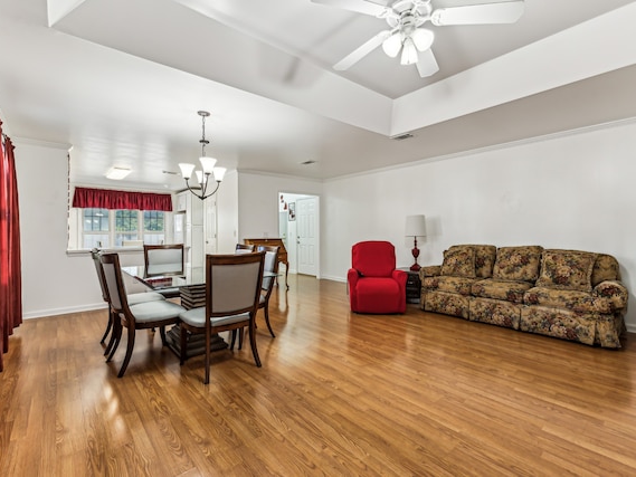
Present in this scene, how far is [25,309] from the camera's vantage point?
4.21 meters

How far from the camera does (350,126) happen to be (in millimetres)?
3595

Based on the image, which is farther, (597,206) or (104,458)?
(597,206)

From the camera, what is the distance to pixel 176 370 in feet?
8.66

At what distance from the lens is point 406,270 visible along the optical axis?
5.09m

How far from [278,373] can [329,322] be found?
4.81 ft

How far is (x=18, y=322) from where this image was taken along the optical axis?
12.3 feet

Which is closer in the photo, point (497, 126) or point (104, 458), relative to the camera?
point (104, 458)

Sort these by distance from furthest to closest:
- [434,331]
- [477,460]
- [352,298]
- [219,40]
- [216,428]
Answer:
[352,298]
[434,331]
[219,40]
[216,428]
[477,460]

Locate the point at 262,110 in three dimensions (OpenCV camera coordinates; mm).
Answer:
(-563, -1313, 3227)

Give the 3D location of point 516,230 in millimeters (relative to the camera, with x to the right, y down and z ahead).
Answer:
(2823, -111, 4306)

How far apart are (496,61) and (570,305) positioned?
251 centimetres

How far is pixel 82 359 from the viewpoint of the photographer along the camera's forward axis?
2.87 metres

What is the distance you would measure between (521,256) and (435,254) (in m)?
1.43

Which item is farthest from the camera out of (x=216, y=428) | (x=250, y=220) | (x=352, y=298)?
(x=250, y=220)

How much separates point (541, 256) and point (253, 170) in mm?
5047

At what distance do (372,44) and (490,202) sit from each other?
349 centimetres

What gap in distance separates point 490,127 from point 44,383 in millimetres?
4877

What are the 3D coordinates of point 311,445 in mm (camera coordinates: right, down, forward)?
(-32, 1108, 1681)

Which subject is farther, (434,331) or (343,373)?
(434,331)

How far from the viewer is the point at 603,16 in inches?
85.7

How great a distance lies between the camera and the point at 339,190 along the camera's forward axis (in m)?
7.11

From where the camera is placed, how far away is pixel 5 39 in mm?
2179
